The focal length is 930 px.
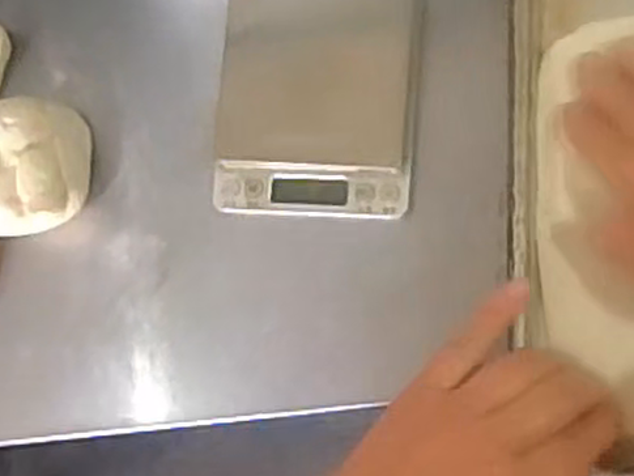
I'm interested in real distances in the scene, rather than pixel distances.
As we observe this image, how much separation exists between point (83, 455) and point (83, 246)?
2.985 feet

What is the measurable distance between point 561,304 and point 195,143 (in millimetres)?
227

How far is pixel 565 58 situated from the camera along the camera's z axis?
421mm

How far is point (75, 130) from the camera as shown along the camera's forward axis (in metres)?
0.527

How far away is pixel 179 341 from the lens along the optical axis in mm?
518

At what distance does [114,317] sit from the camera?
0.530 metres

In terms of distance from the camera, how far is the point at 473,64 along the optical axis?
1.645ft

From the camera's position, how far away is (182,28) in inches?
21.32

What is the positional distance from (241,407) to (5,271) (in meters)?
0.157

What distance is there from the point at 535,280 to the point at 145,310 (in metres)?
0.221

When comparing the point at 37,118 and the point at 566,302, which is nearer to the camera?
the point at 566,302

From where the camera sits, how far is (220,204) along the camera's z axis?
505 millimetres

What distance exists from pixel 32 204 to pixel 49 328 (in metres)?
0.078

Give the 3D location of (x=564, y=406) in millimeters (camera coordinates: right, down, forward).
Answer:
(98, 67, 361)

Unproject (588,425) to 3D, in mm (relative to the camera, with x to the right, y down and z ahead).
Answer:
(111, 77, 372)

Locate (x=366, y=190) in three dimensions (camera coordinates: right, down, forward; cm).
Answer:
(2.6, -2.5, 48.1)

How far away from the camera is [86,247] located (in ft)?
1.774

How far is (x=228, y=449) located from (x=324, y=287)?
882 mm

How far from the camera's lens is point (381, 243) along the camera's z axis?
19.26 inches
